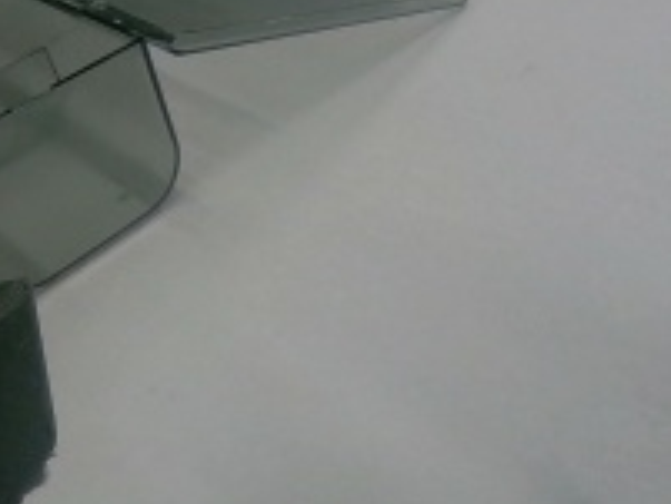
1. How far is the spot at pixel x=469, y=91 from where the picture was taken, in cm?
22.0
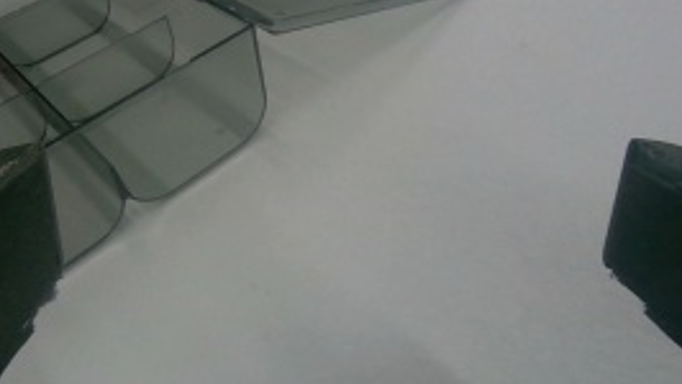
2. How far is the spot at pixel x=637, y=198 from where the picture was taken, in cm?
8.1
